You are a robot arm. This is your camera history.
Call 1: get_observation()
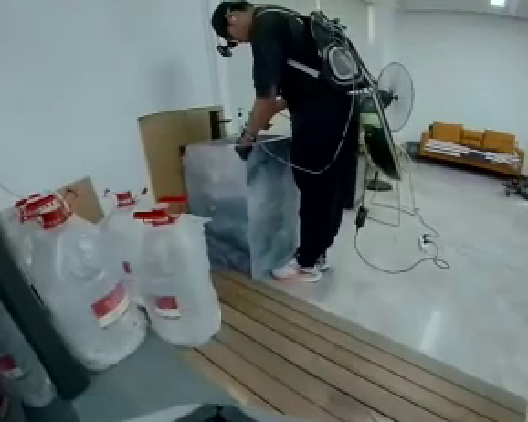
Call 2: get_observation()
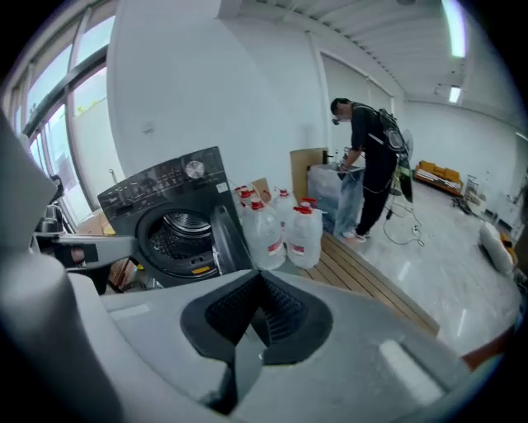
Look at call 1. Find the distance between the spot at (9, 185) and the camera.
91.5 cm
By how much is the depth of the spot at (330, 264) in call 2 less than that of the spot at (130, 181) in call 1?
50.1 cm
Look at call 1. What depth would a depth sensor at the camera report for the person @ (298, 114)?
125.5 cm
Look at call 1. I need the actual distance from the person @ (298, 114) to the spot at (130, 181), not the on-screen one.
92.8 cm
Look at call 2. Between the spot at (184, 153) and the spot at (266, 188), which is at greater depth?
The spot at (266, 188)
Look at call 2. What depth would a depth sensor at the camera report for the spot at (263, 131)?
113.1 cm
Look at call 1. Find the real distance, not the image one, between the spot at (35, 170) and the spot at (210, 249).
106.1 cm
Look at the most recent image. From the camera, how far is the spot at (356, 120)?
74.1 cm
